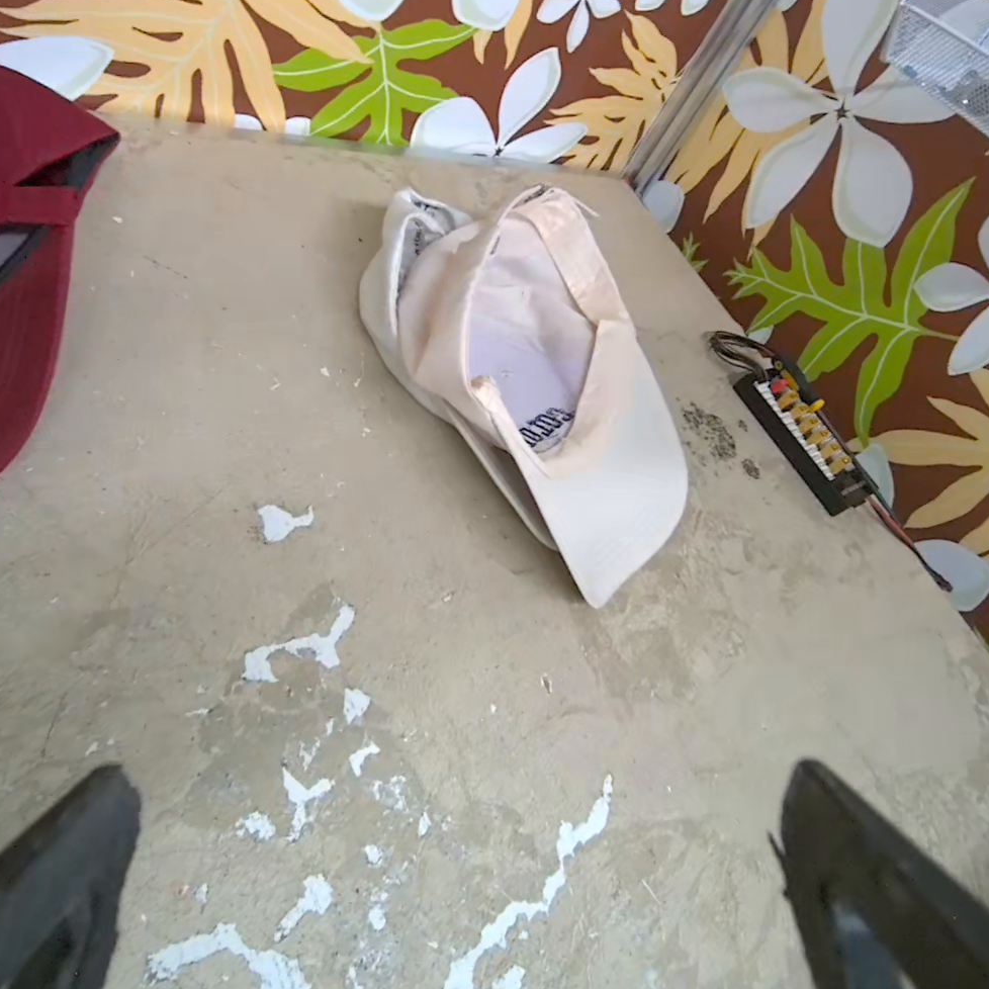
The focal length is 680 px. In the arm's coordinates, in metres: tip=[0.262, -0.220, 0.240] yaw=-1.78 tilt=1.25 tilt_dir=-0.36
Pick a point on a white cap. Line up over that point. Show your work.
White cap: at (469, 290)
Going straight down, the gripper lands at: (207, 987)
Offset right in the image ~ 0.057 m
Offset up in the image ~ 0.289 m
Image right, in the arm's axes = (cos(yaw), sin(yaw)) = (cos(-1.78), sin(-1.78)) = (-0.208, -0.978)
Image up, in the arm's axes = (-sin(yaw), cos(yaw)) = (0.978, -0.208)
Move = offset right * image right + offset up * image up = 0.057 * (-0.208, -0.978) + 0.289 * (0.978, -0.208) = (0.271, -0.116) m
New position = tip + move = (0.262, -0.220) + (0.271, -0.116) = (0.533, -0.336) m
Distance to move = sqrt(0.271**2 + (-0.116)**2) = 0.295 m
Lined up to begin with (within 0.02 m)? 0.295 >= 0.02, so no
